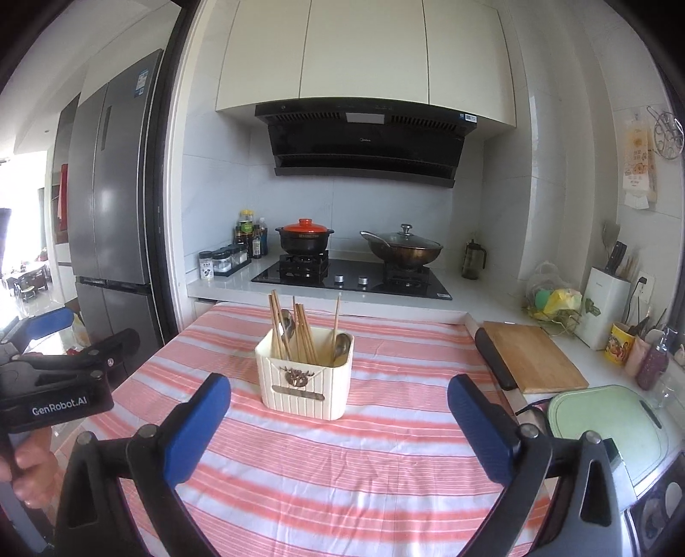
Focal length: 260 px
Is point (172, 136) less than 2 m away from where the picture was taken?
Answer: yes
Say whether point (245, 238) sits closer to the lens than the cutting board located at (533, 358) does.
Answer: no
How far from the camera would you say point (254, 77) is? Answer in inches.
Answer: 30.0 in
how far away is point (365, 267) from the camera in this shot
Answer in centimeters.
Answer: 122.3 cm
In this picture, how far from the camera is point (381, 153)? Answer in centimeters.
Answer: 104.5 cm
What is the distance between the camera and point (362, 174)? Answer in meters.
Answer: 1.142 m
